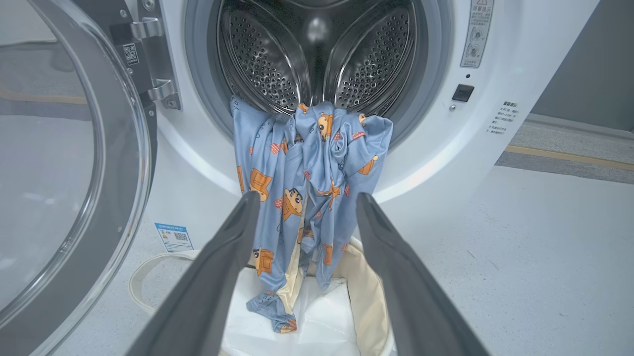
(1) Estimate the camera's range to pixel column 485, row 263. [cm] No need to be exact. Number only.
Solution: 72
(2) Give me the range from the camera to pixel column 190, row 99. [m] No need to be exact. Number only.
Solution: 0.34
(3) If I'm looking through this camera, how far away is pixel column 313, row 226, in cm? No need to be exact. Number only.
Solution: 41
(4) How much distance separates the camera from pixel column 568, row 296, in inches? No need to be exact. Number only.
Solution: 26
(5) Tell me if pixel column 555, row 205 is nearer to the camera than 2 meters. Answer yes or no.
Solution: Yes
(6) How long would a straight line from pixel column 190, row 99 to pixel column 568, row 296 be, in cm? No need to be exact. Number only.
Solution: 106
